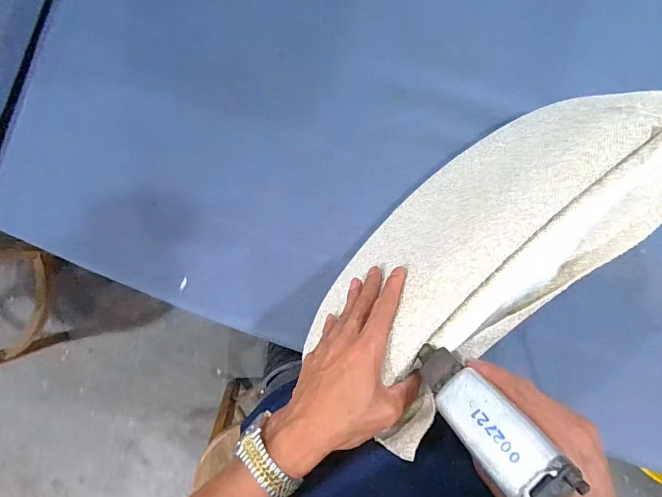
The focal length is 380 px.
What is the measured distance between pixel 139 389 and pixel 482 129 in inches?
51.29

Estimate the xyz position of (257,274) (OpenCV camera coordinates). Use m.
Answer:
(-0.093, 0.034, 0.506)

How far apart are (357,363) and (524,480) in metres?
0.136

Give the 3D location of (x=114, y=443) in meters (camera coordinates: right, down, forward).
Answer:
(-0.707, 0.642, 1.322)

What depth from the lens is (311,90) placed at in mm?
481

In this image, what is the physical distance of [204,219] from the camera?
507 mm

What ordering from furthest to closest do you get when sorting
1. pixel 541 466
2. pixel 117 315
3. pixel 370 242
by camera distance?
pixel 117 315, pixel 370 242, pixel 541 466

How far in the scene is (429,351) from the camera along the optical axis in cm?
31.3

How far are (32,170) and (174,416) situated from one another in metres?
1.017

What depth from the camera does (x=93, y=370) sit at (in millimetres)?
1295

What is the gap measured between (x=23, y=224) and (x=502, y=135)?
616 mm

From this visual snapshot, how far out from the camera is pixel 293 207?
502 millimetres

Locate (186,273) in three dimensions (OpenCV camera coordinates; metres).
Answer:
(-0.187, 0.033, 0.518)

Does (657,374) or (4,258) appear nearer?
(657,374)

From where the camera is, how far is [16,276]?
4.320ft

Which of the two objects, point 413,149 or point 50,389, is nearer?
point 413,149

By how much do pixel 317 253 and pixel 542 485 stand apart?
0.355 metres

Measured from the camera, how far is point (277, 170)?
0.495 metres

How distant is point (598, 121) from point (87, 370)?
1492 mm

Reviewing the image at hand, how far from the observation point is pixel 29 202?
522 millimetres

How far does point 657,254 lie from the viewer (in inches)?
18.88

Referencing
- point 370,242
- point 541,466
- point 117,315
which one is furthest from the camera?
point 117,315

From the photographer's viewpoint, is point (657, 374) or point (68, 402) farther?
point (68, 402)
